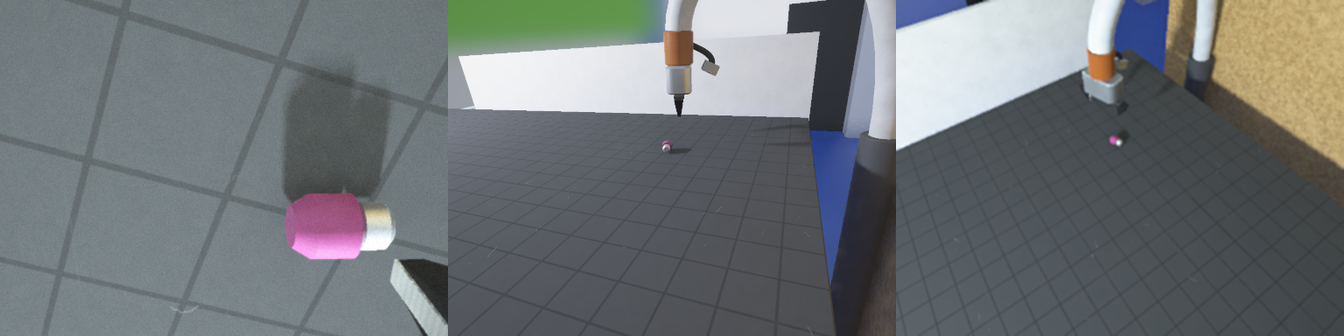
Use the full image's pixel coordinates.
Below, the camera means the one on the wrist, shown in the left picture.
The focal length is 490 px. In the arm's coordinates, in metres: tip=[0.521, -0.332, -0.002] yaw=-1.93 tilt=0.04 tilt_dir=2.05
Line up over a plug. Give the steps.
Plug: pixel (338, 226)
Going straight down, the gripper lands at: (166, 134)
Offset right in the image ~ 0.059 m
Offset up in the image ~ -0.027 m
Image right, in the arm's axes = (cos(yaw), sin(yaw)) = (cos(-1.93), sin(-1.93)) = (-0.352, -0.936)
Image up, in the arm's axes = (-sin(yaw), cos(yaw)) = (0.936, -0.352)
Move = offset right * image right + offset up * image up = 0.059 * (-0.352, -0.936) + (-0.027) * (0.936, -0.352) = (-0.046, -0.046) m
Target = tip + move = (0.521, -0.332) + (-0.046, -0.046) = (0.475, -0.378) m
Distance to move = sqrt((-0.046)**2 + (-0.046)**2) = 0.065 m
Lined up before the move (within 0.02 m)? 0.065 >= 0.02, so no
